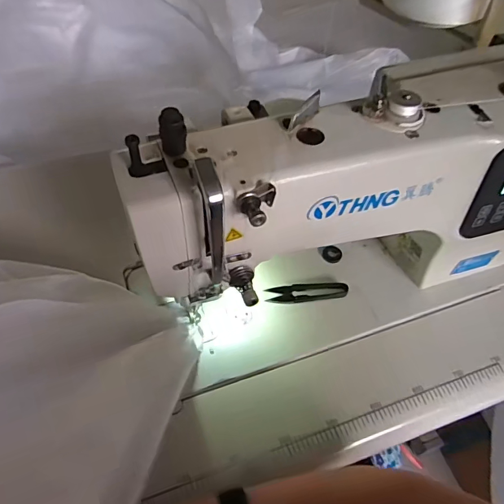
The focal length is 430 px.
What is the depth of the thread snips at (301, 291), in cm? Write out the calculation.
Opposite edges: (266, 295), (349, 289)
Physical size ≈ 10.0 cm
Size in pixels = √((349 − 266)² + (295 − 289)²) = 83 px
Depth = focal length × physical size ÷ size in pixels = 430 × 10.0 ÷ 83 = 51.8 cm
